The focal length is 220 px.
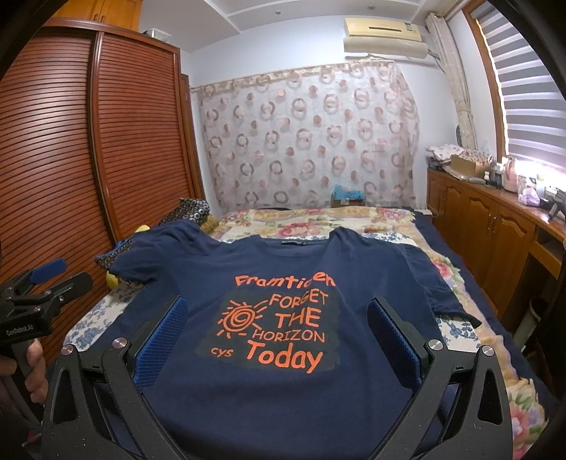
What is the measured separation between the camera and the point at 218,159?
2.318 m

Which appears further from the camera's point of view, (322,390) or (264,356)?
(264,356)

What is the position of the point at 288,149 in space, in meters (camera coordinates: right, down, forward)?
(0.123, -0.873, 2.122)

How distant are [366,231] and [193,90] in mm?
2415

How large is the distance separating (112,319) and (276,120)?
2.198m

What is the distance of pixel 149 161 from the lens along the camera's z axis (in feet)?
3.416

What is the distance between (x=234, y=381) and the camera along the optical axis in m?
0.198

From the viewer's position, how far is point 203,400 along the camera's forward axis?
0.173 m

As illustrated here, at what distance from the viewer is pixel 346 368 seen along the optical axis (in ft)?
0.656

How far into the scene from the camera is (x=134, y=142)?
907mm

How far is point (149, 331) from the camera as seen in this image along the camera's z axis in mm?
74

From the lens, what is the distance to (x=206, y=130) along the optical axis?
2203 millimetres

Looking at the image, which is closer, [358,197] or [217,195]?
[358,197]

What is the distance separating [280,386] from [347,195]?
2.062 meters

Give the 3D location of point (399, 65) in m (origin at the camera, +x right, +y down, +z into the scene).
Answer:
(1.249, -1.721, 1.454)

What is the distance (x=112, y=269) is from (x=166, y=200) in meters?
0.962

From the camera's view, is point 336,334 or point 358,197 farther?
point 358,197

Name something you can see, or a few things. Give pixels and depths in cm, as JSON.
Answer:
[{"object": "floral bedspread", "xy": [354, 216], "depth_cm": 140.6}]
